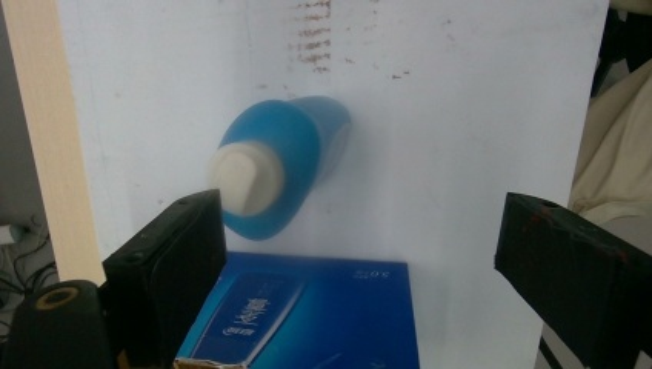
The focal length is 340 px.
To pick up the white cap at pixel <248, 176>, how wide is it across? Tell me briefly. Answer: Looks like 3 cm.
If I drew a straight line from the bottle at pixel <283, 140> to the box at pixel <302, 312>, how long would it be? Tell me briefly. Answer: Somewhere around 16 cm.
